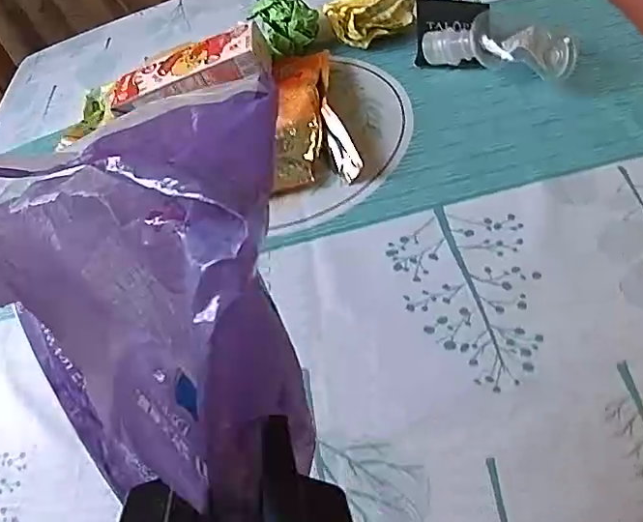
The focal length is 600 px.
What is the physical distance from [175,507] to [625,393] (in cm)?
27.9

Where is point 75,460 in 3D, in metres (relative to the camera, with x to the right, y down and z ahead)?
(-0.152, 0.127, 0.336)

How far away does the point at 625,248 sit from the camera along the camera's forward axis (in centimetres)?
34.3

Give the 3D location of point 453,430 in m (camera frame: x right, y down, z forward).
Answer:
(0.072, 0.089, 0.302)

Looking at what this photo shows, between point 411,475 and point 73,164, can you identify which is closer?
point 73,164

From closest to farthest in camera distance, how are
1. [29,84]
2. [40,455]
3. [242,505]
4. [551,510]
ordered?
[242,505], [551,510], [40,455], [29,84]

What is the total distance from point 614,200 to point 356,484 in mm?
249

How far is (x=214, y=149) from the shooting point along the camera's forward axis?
11.6 centimetres

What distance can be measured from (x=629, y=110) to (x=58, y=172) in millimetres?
436

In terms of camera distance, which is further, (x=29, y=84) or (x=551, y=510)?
(x=29, y=84)

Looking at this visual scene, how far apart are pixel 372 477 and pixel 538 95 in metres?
0.32

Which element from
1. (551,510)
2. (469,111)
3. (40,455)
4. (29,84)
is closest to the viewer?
(551,510)

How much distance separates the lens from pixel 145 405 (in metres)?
0.10

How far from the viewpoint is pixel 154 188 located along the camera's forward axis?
108 millimetres

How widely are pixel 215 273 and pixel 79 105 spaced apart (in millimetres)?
585

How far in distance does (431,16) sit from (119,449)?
0.48m

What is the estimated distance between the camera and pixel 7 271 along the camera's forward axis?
100mm

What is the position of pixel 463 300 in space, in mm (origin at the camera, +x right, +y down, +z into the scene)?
(86, 23, 350)

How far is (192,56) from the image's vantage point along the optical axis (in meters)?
0.49

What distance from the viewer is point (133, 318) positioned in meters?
0.10

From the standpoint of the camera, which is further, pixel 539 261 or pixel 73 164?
pixel 539 261

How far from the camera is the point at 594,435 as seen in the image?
0.28 metres

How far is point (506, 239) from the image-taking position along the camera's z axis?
370 millimetres
